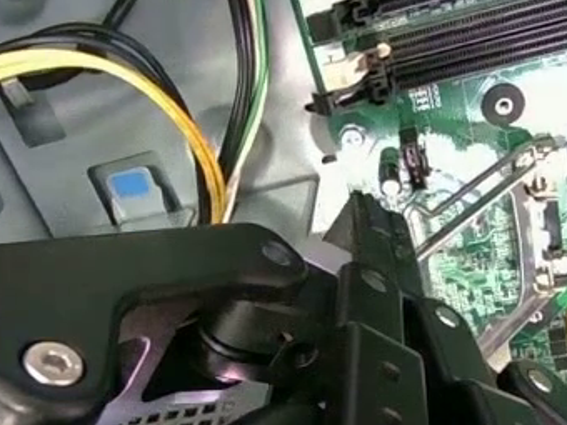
camera depth of point (324, 97):
18 centimeters
camera-nearest of point (269, 242) and point (284, 94):
Point (269, 242)
Euclidean point (60, 322)–point (240, 62):
12 centimeters
closer: point (391, 102) or point (60, 322):
Point (60, 322)
dist point (324, 97) to point (284, 94):
3 centimeters
camera range to point (346, 125):
20 centimeters
